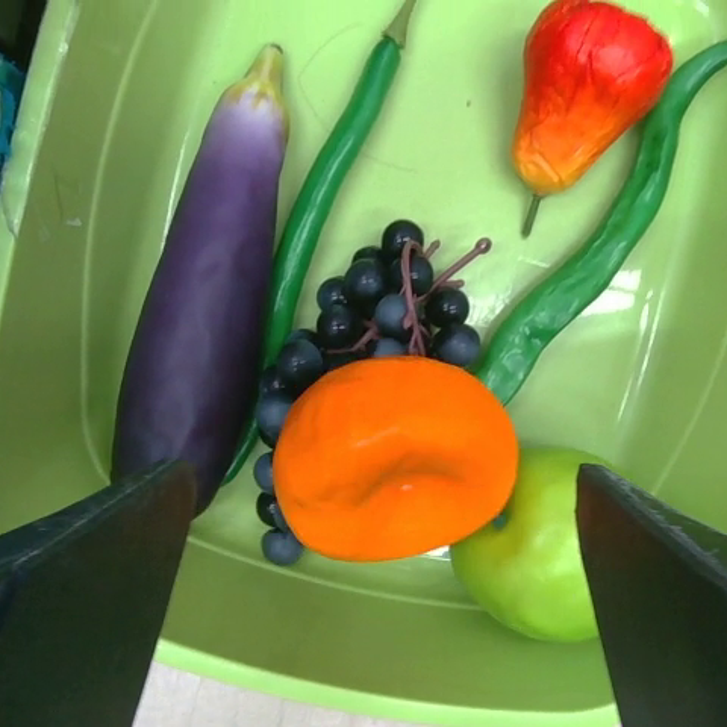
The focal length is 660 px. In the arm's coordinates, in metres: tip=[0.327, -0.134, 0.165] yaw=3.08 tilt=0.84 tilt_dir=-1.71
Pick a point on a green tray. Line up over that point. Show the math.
Green tray: at (653, 390)
Spot straight below the gripper: (375, 443)
Error right in the image ≈ 0.131 m
Error up in the image ≈ 0.014 m
Image right, in the arm's axes = (cos(yaw), sin(yaw)) = (cos(3.08), sin(3.08)) = (-0.998, 0.062)
Image up, in the arm's axes = (-sin(yaw), cos(yaw)) = (-0.062, -0.998)
Move = error right · image right + error up · image up = 0.131 · (-0.998, 0.062) + 0.014 · (-0.062, -0.998) = (-0.132, -0.006) m
New position = tip + move = (0.327, -0.134) + (-0.132, -0.006) = (0.195, -0.140) m
Distance to move = √((-0.132)² + (-0.006)²) = 0.132 m
Lined up to begin with (within 0.02 m)? 0.132 ≥ 0.02, so no
